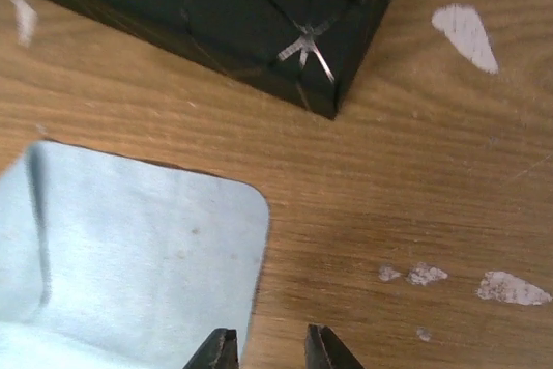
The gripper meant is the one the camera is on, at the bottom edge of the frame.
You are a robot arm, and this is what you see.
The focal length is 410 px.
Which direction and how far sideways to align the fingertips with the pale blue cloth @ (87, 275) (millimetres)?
Something like 60 millimetres to the left.
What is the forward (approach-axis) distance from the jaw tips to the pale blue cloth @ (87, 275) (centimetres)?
Looks like 3.7 centimetres.
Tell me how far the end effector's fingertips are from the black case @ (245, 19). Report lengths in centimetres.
Roughly 7.5 centimetres.
